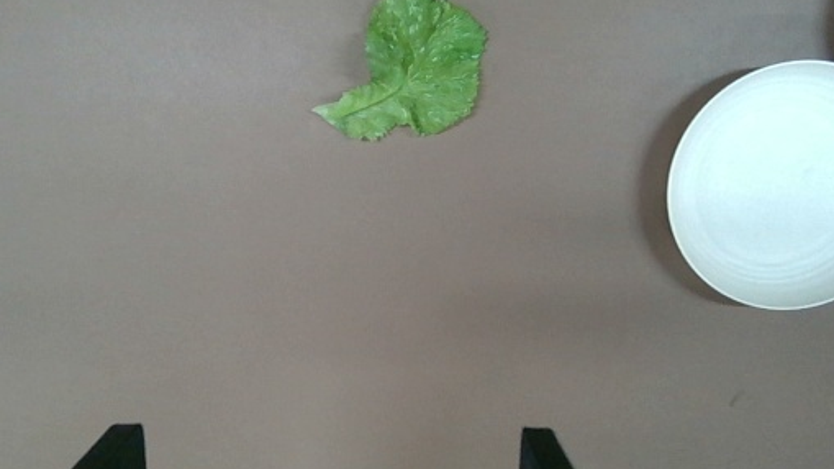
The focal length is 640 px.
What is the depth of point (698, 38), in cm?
58.1
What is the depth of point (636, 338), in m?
0.628
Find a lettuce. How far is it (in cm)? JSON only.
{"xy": [426, 43], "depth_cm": 58.9}
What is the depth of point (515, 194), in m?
0.613
